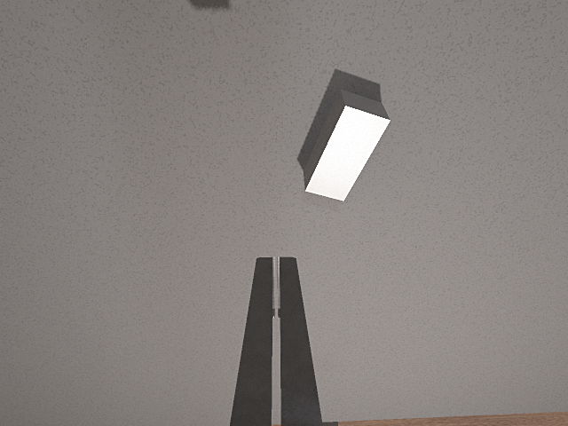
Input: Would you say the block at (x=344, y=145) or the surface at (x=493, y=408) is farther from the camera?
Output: the surface at (x=493, y=408)
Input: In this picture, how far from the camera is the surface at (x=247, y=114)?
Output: 231 mm
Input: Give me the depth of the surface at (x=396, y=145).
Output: 248 mm
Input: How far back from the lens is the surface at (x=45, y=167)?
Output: 256 mm
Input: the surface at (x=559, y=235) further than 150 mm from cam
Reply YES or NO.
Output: YES
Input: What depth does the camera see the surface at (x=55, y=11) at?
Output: 191 mm
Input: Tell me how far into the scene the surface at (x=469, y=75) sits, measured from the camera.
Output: 217 mm
